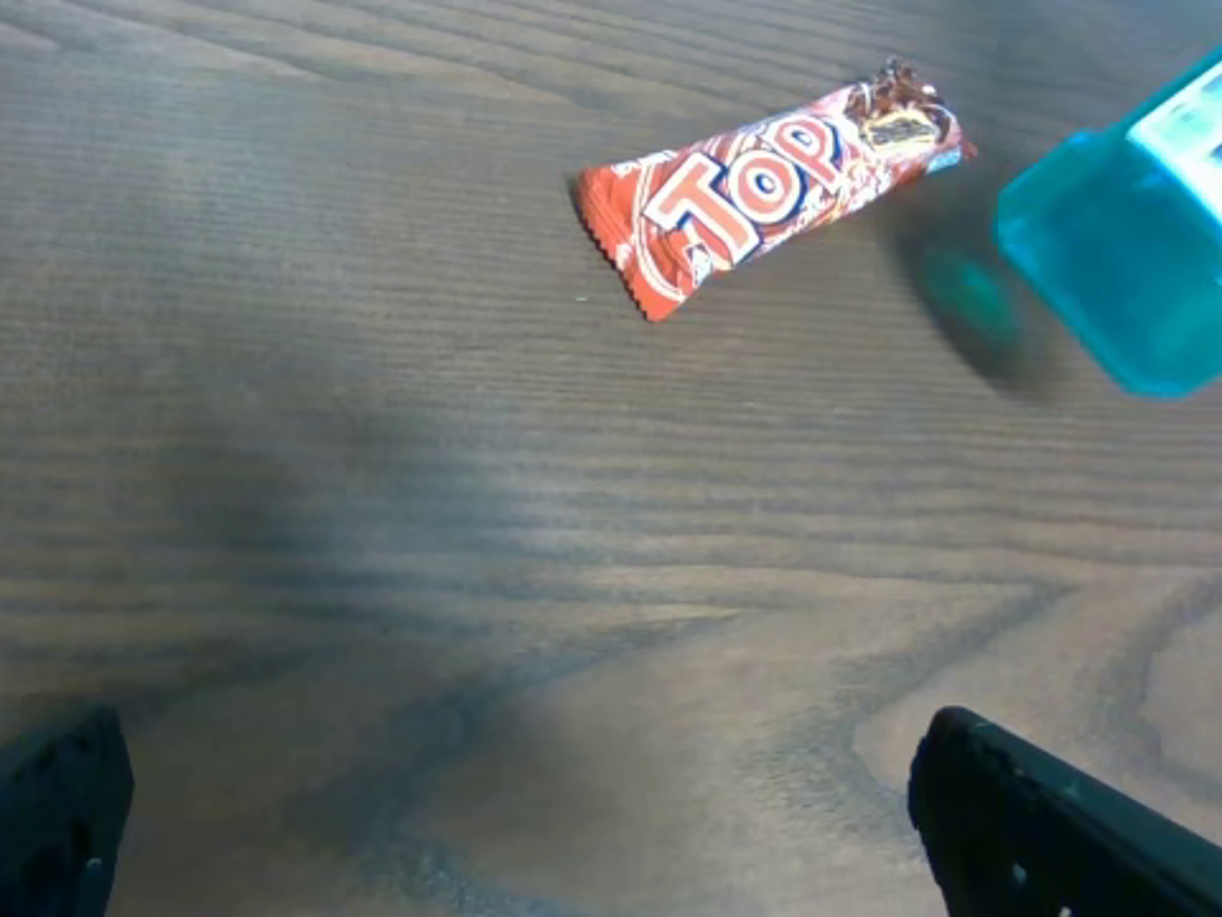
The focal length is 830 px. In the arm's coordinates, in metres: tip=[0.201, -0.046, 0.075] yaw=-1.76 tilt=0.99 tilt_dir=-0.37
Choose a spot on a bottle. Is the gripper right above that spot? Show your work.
Bottle: pixel (1197, 217)
Where the gripper would land: (397, 824)
Gap right in the picture ≈ 0.178 m
Gap up in the picture ≈ 0.137 m
Picture right, in the arm's axes = (cos(yaw), sin(yaw)) = (cos(-1.76), sin(-1.76)) = (-0.188, -0.982)
Picture up, in the arm's axes = (-sin(yaw), cos(yaw)) = (0.982, -0.188)
Move = gap right × picture right + gap up × picture up = 0.178 × (-0.188, -0.982) + 0.137 × (0.982, -0.188) = (0.101, -0.201) m
Goal = tip + move = (0.201, -0.046) + (0.101, -0.201) = (0.302, -0.247) m
Distance to move = √(0.101² + (-0.201)²) = 0.225 m
Lined up (within 0.02 m)? 0.225 ≥ 0.02, so no
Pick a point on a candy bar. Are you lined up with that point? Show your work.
Candy bar: pixel (765, 207)
Where the gripper would land: (397, 824)
Gap right in the picture ≈ 0.100 m
Gap up in the picture ≈ 0.180 m
Picture right, in the arm's axes = (cos(yaw), sin(yaw)) = (cos(-1.76), sin(-1.76)) = (-0.188, -0.982)
Picture up, in the arm's axes = (-sin(yaw), cos(yaw)) = (0.982, -0.188)
Move = gap right × picture right + gap up × picture up = 0.100 × (-0.188, -0.982) + 0.180 × (0.982, -0.188) = (0.158, -0.132) m
Goal = tip + move = (0.201, -0.046) + (0.158, -0.132) = (0.359, -0.178) m
Distance to move = √(0.158² + (-0.132)²) = 0.206 m
Lined up (within 0.02 m)? 0.206 ≥ 0.02, so no
